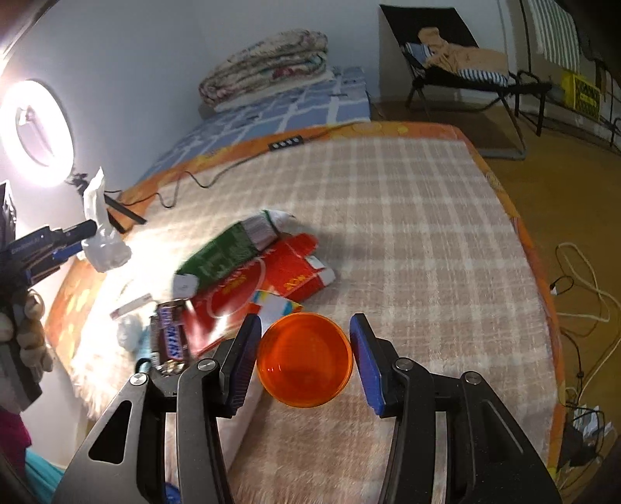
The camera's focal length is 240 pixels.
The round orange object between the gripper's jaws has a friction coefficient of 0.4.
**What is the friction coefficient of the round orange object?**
Its friction coefficient is 0.4.

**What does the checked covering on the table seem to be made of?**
It seems to be made of woven fabric.

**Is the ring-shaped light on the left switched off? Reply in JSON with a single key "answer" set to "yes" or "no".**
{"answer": "no"}

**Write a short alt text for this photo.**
A gripper holds a round orange object above a cloth-covered surface with colourful packaging, with a bed and a folding chair in the background.

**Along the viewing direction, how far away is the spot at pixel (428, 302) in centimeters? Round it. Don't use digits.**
nineteen centimetres

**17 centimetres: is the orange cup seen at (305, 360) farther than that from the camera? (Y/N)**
N

